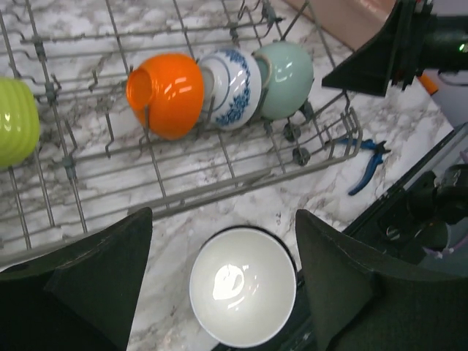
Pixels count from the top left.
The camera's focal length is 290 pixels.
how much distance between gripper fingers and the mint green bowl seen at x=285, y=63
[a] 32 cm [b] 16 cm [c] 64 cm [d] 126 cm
a
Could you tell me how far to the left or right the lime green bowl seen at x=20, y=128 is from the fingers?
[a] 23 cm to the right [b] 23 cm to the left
b
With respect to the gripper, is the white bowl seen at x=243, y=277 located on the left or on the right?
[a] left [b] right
b
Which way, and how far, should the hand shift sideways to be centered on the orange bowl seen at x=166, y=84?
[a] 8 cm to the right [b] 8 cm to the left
b
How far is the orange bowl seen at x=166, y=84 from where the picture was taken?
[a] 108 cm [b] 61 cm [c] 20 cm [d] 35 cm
d
